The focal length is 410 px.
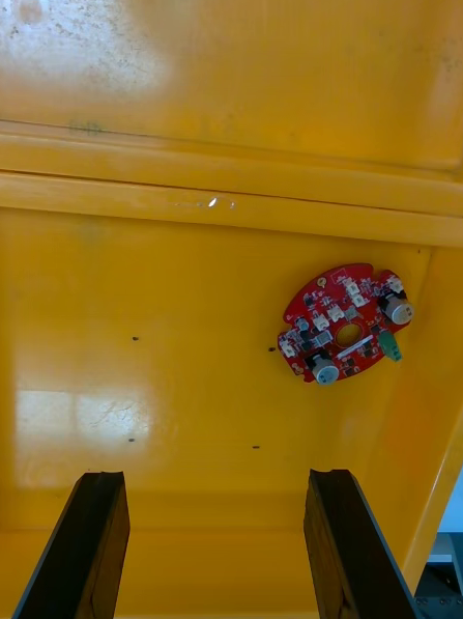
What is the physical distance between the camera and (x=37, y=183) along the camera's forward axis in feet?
0.562

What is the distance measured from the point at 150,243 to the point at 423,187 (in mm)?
153

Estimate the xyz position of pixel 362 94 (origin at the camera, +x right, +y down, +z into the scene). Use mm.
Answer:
(76, -124, 231)

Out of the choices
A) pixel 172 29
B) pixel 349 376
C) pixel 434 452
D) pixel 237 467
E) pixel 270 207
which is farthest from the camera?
pixel 237 467

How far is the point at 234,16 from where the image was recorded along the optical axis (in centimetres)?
20.9

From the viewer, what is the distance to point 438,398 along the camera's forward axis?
0.265 m

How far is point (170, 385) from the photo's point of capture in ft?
0.955

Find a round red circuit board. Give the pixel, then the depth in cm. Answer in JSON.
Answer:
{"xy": [344, 324], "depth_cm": 27.6}

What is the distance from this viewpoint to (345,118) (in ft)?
0.772

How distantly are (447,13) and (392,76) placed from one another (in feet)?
0.136

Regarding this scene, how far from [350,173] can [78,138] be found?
14.8 centimetres

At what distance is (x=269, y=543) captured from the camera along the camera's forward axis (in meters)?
0.351

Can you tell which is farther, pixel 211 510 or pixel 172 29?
pixel 211 510

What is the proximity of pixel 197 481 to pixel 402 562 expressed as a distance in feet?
0.517

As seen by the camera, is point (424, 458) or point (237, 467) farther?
point (237, 467)

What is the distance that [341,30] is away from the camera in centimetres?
21.7

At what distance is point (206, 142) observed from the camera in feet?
0.761

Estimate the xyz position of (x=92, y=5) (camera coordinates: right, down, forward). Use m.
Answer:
(-0.072, -0.157, 0.200)
